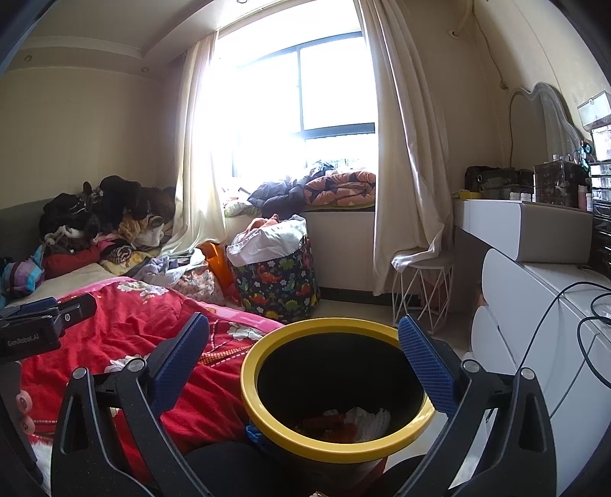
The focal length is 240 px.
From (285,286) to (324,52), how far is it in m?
2.472

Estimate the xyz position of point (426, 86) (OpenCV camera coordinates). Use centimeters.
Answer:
(69.6, -93.4, 95.1)

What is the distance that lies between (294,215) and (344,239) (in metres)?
0.366

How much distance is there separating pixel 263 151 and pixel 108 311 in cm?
238.6

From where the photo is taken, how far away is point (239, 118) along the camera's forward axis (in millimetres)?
2512

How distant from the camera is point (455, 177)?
45.35 inches

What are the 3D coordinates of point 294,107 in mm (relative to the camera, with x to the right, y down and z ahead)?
(-102, -1559, 2196)

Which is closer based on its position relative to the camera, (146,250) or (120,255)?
(120,255)

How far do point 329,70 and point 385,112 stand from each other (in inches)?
55.02

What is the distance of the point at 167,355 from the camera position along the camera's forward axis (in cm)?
7.4

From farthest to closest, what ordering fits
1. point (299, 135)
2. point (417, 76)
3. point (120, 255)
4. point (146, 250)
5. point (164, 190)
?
point (299, 135) → point (164, 190) → point (146, 250) → point (120, 255) → point (417, 76)

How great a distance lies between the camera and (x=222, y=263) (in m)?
1.774

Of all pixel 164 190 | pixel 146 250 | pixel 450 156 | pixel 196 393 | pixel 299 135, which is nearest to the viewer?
pixel 196 393

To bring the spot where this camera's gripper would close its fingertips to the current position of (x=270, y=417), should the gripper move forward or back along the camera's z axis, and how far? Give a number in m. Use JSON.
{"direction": "forward", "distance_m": 0.068}

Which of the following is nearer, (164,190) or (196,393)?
(196,393)

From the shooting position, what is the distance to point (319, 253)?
1.631 meters

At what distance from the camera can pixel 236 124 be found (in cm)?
251.9

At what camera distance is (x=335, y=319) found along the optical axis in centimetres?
40.4

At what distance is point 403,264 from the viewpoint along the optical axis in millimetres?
1111

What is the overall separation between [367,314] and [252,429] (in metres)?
1.304

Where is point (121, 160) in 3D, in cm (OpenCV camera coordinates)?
(-208.4, -103.1, 191.2)

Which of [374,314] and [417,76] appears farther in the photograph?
[374,314]

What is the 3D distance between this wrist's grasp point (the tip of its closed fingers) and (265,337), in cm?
24.4

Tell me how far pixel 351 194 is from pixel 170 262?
128.5 cm

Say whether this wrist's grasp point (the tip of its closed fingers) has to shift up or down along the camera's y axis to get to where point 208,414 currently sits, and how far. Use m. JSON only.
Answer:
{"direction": "down", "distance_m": 0.180}

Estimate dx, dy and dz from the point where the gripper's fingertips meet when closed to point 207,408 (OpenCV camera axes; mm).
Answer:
(-130, 175, 114)

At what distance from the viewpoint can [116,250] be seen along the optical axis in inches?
53.70
